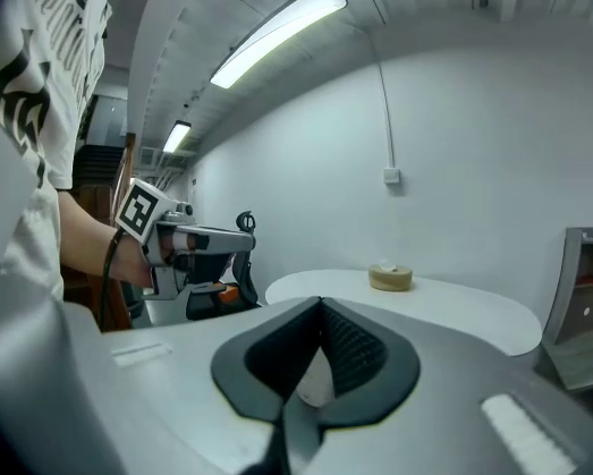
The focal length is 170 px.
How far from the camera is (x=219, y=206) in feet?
7.862

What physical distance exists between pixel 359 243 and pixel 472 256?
2.124ft

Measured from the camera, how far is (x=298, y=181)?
1310mm

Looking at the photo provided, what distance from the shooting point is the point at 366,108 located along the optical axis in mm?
846

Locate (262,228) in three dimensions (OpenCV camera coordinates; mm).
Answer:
(-338, -87, 1710)

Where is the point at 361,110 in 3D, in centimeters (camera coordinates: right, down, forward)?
(39.9, -82.0, 87.4)

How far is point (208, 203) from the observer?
106.70 inches

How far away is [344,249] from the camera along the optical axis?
1.123 m

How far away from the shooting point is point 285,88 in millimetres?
1293

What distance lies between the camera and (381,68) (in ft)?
2.322

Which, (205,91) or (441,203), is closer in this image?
(441,203)

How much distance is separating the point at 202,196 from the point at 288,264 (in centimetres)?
231.4

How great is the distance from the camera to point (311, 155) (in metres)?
1.193

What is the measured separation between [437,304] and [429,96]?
1.080 m

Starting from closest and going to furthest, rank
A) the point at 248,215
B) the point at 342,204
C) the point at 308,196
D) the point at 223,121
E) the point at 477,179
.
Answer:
the point at 477,179
the point at 342,204
the point at 308,196
the point at 248,215
the point at 223,121

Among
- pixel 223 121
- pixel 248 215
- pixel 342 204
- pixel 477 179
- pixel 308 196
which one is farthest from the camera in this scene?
pixel 223 121

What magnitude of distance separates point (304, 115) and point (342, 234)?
3.299ft

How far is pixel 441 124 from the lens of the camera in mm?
584

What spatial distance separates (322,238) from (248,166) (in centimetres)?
118.8

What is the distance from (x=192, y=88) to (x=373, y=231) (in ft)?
7.872

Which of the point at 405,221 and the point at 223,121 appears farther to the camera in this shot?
the point at 223,121

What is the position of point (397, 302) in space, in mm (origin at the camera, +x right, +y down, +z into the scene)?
(411, 285, 633)

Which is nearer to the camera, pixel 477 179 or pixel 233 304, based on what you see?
pixel 477 179
